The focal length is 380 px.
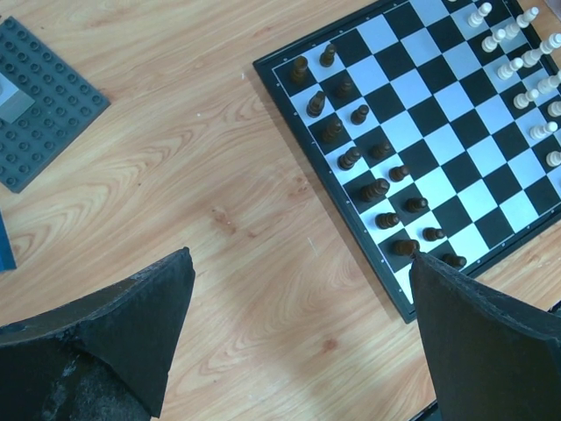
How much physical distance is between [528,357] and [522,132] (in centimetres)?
42.8

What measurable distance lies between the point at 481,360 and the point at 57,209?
1.339ft

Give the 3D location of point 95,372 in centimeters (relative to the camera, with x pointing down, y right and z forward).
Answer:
(3.4, -3.9, 8.1)

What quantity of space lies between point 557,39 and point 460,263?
0.836 ft

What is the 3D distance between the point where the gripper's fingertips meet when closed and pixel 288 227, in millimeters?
256

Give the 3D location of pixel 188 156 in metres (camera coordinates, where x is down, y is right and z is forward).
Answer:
(-0.056, -0.096, 0.405)

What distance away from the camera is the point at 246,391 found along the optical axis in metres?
0.384

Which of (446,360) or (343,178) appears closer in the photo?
(446,360)

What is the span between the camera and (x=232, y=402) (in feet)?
1.254

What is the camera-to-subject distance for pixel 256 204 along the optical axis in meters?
0.405

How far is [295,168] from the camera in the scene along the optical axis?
41.2 cm

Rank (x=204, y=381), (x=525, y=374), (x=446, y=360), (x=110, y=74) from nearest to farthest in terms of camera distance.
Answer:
(x=525, y=374) < (x=446, y=360) < (x=204, y=381) < (x=110, y=74)

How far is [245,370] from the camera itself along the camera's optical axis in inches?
15.21

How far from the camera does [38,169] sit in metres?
0.386

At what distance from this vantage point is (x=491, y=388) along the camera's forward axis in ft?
0.272

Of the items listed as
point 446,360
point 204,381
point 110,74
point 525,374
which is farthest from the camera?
point 110,74

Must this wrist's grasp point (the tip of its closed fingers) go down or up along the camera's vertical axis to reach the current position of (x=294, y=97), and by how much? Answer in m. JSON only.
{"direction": "up", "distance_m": 0.137}

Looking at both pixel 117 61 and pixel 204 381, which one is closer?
pixel 204 381

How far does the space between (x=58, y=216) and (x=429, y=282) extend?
38.0 cm

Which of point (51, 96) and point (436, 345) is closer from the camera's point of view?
point (436, 345)

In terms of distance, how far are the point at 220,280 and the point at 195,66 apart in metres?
0.230

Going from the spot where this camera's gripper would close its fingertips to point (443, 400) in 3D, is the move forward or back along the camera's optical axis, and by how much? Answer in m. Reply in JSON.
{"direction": "back", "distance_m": 0.037}

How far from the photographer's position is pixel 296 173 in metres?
0.411

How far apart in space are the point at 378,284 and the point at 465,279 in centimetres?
30.5

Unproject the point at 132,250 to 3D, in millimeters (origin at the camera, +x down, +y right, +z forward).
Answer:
(40, -148, 392)

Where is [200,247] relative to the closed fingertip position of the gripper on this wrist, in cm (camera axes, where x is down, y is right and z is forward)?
(2.0, -9.0, 24.7)

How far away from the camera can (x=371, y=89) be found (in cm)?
40.5
